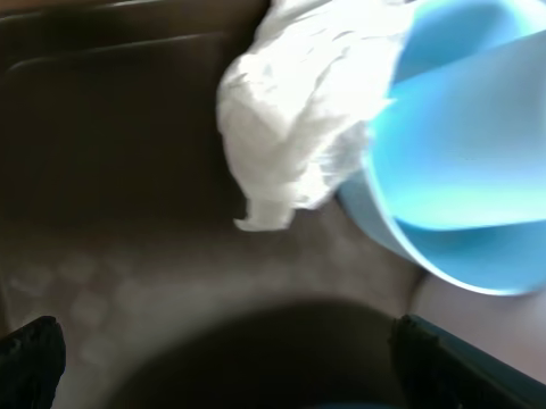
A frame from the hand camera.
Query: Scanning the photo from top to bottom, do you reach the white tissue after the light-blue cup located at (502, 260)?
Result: no
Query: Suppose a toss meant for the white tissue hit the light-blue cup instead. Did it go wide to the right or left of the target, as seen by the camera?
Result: right
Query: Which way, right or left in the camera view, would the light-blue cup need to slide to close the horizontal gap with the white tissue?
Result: left
